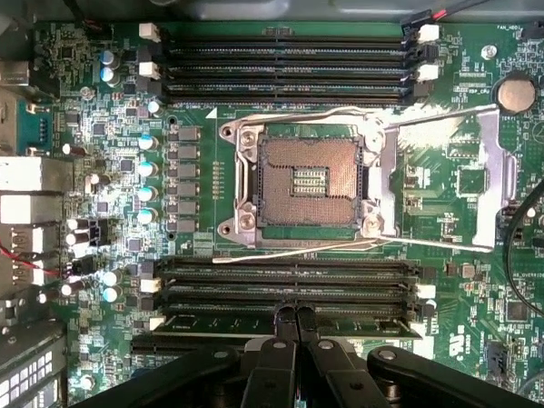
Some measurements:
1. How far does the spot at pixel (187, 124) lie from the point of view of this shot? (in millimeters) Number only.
205
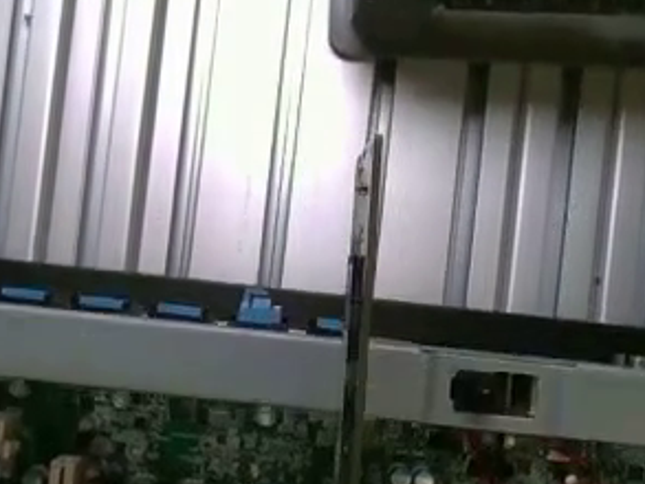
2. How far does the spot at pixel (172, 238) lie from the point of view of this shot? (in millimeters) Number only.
365
